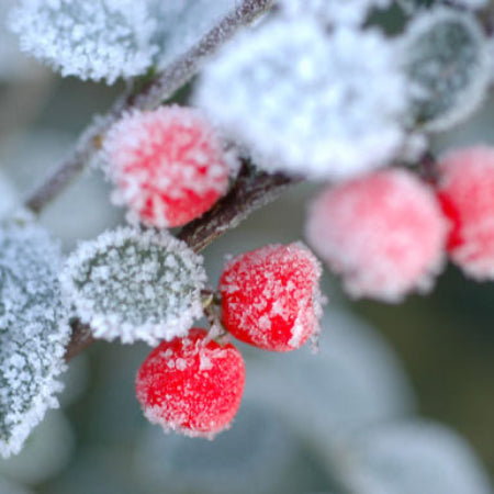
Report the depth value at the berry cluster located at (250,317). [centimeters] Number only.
6.7
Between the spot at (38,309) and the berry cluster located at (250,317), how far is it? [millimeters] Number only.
15
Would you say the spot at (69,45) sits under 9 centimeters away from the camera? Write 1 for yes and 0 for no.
1
